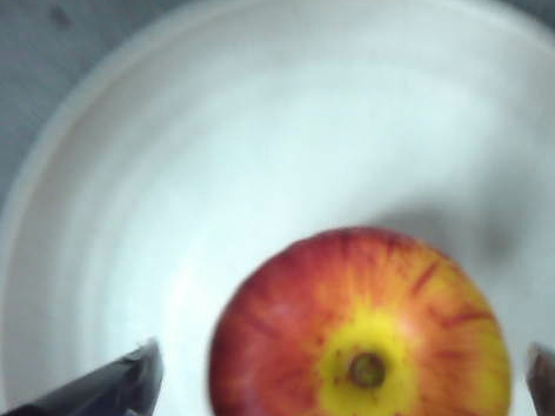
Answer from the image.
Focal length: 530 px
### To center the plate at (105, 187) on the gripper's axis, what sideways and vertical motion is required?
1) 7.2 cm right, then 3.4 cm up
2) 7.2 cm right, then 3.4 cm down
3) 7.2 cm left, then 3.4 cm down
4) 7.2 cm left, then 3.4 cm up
4)

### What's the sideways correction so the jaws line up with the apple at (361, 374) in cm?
0.3 cm right

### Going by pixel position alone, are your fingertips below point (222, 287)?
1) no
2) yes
2)

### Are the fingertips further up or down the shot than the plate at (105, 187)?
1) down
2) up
1)

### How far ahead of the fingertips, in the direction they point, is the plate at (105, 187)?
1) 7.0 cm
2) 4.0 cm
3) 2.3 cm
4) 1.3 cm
2)

